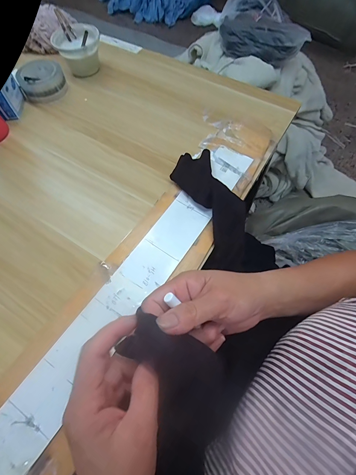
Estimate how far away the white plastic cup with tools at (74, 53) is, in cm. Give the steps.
Edges: (75, 23), (75, 77)
Actual span ≈ 13.5 cm
Span in the image = 77 − 23 = 54 px
Focal length ≈ 260 px
Depth = focal length × actual span / span in the image = 260 × 13.5 / 54 = 65.0 cm
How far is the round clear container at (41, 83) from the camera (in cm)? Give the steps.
Edges: (16, 80), (66, 80)
Actual span ≈ 12.2 cm
Span in the image = 66 − 16 = 50 px
Depth = focal length × actual span / span in the image = 260 × 12.2 / 50 = 63.4 cm
